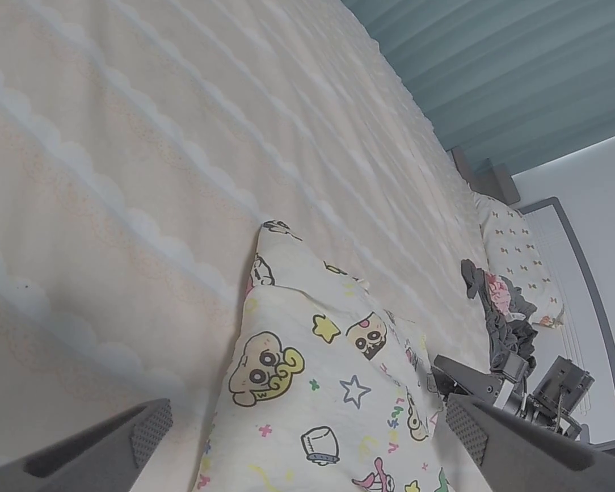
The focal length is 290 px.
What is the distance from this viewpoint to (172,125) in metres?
0.209

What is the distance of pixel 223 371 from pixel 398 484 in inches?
6.49

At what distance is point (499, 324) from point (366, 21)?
1371 mm

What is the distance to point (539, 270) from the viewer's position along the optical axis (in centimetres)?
114.2

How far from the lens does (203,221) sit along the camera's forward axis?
0.206m

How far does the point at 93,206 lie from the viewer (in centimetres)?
14.8

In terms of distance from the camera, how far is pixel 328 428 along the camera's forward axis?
0.555 ft

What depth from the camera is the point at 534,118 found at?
1370 mm

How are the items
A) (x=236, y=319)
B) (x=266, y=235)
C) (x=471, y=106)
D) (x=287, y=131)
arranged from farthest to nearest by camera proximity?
(x=471, y=106) → (x=287, y=131) → (x=266, y=235) → (x=236, y=319)

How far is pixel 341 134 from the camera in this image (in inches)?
16.92

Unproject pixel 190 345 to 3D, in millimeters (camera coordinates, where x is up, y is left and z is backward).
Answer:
(-61, 72, -167)

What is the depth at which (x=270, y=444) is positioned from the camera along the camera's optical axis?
0.479 ft

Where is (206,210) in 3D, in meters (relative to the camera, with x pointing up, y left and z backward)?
(0.027, 0.075, -0.212)

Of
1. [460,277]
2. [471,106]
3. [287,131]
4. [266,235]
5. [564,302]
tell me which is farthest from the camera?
[471,106]

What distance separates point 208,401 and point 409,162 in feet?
2.157

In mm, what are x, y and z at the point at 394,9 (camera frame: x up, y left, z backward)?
(1066, -386, -1085)

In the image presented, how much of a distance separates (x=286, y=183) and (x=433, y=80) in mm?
1453

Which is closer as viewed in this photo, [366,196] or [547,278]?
[366,196]

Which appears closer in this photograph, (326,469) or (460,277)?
(326,469)

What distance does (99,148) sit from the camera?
6.26 inches

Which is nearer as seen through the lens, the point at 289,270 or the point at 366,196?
the point at 289,270

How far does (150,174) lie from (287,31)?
15.75 inches

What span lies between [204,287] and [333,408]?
11.8 cm
